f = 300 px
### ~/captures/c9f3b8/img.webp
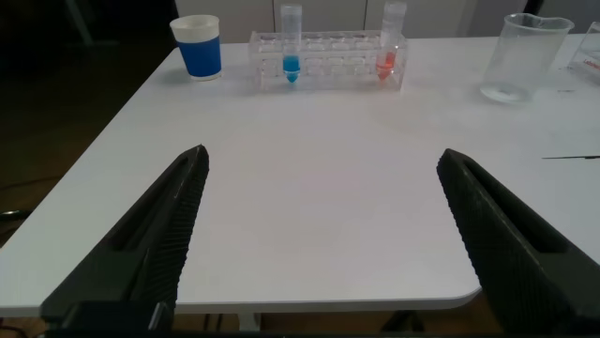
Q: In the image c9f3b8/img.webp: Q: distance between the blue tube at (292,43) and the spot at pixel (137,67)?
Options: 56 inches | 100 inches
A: 100 inches
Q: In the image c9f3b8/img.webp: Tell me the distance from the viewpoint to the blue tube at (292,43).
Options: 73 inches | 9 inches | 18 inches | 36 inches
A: 18 inches
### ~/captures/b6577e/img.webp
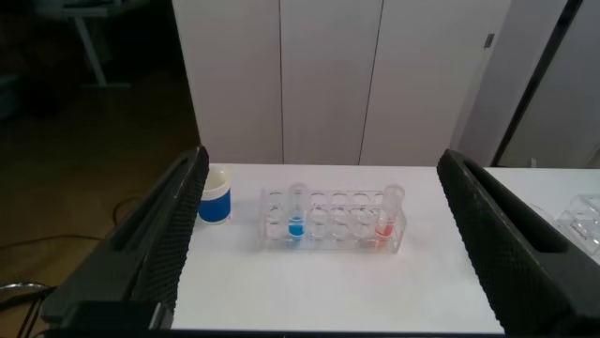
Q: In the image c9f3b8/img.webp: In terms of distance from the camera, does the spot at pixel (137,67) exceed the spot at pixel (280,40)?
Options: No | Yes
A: Yes
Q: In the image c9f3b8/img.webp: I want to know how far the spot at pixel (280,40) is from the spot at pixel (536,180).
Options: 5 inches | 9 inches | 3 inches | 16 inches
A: 16 inches
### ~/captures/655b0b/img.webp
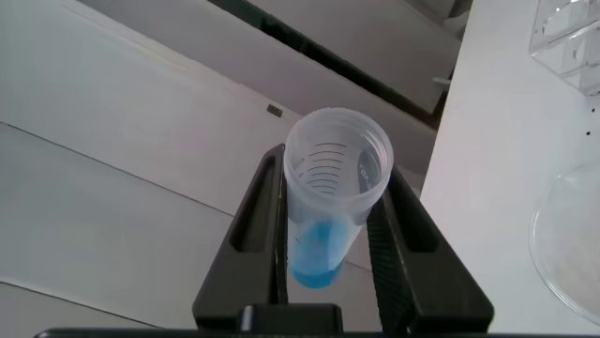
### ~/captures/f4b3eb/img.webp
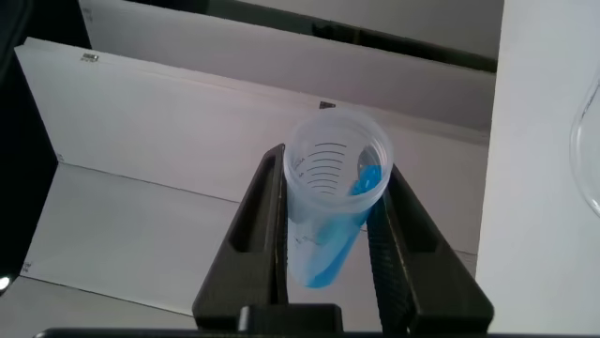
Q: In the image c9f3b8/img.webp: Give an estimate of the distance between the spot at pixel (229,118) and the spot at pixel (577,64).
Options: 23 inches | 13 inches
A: 23 inches
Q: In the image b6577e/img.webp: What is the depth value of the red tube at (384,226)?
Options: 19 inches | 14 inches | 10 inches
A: 19 inches
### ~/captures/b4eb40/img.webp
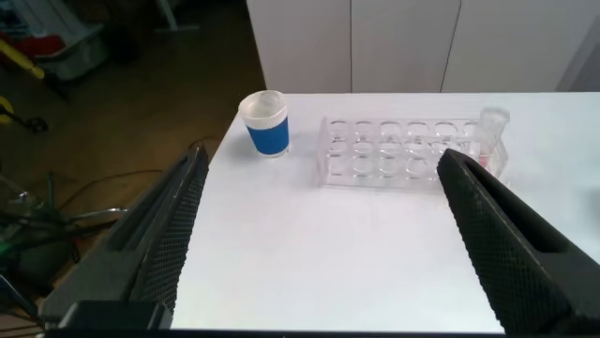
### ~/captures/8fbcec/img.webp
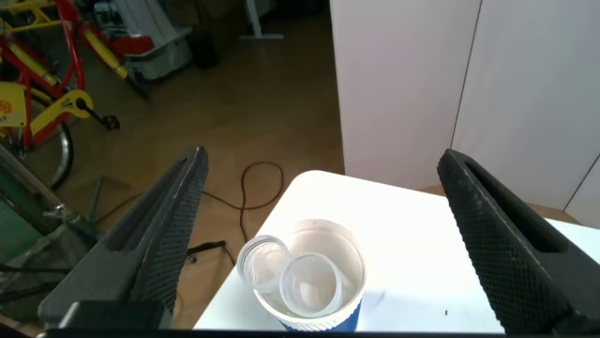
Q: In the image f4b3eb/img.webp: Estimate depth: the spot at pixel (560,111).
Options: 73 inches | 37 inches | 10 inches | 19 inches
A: 10 inches
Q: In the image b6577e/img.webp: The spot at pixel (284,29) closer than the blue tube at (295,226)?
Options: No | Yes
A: No
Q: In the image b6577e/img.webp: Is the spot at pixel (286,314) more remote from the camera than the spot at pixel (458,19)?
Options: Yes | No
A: No
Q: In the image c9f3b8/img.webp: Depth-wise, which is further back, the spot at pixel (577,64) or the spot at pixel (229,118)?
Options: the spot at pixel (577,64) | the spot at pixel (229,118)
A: the spot at pixel (577,64)
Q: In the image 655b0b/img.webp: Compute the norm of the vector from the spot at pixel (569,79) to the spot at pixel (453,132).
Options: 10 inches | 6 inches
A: 6 inches
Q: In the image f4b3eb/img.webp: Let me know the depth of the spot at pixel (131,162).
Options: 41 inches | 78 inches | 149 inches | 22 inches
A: 41 inches
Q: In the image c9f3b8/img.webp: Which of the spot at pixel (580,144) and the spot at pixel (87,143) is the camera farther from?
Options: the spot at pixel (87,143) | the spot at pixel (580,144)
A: the spot at pixel (87,143)
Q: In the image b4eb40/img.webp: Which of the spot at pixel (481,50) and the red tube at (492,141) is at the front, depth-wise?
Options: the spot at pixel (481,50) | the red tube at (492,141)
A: the red tube at (492,141)
